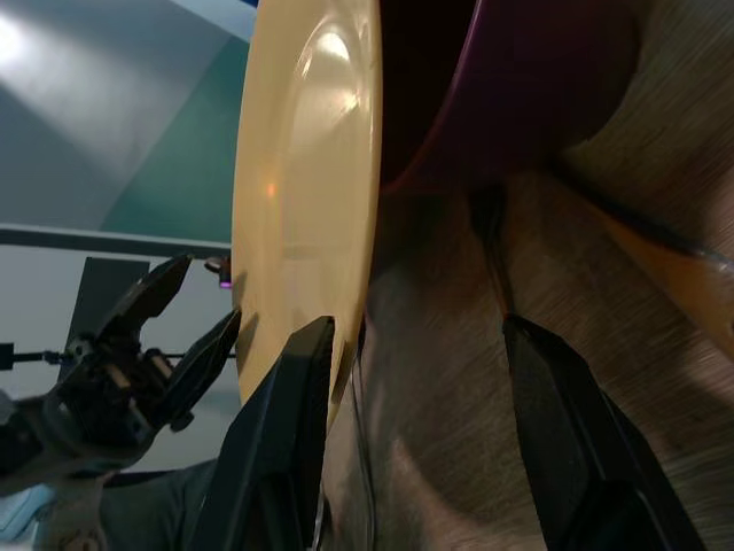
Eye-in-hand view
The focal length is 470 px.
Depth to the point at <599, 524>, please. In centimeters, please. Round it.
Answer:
7 cm
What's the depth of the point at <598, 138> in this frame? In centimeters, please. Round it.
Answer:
15 cm
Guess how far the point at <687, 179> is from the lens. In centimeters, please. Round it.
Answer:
12 cm
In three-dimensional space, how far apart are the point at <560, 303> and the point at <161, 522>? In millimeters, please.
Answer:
988 mm
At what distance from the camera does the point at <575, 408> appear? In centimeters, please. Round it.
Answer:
7 cm
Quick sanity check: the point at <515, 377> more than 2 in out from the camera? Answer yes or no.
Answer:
Yes
